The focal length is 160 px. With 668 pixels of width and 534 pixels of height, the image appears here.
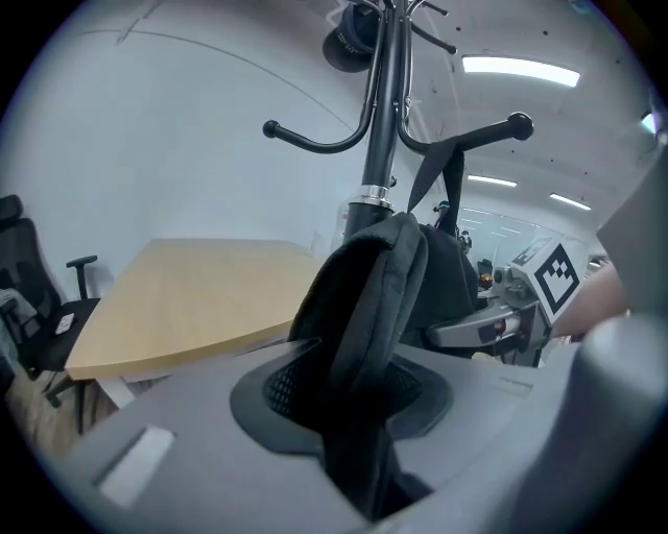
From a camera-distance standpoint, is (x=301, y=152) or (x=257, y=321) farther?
(x=301, y=152)

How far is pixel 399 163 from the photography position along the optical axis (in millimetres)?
2410

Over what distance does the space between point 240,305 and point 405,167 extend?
133.85 inches

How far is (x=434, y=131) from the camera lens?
2.217 meters

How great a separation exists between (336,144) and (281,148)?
4.067ft

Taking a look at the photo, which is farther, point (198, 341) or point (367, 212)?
point (198, 341)

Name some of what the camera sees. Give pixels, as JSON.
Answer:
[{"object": "hook", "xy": [501, 129]}]

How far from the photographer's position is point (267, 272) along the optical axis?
0.539m

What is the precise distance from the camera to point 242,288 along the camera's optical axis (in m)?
0.390

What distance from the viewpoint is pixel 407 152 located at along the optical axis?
2.483m

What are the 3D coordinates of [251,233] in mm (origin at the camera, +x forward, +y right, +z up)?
(1090, -632, 225)

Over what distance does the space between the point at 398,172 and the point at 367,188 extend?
9.724ft

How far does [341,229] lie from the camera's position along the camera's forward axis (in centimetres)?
168.5

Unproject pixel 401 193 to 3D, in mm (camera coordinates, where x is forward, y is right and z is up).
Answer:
(2725, 1262, 1326)

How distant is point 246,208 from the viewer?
1.011 metres

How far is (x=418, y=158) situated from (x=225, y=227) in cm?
380.9

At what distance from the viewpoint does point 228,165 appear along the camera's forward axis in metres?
0.816

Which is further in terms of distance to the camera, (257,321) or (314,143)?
(257,321)
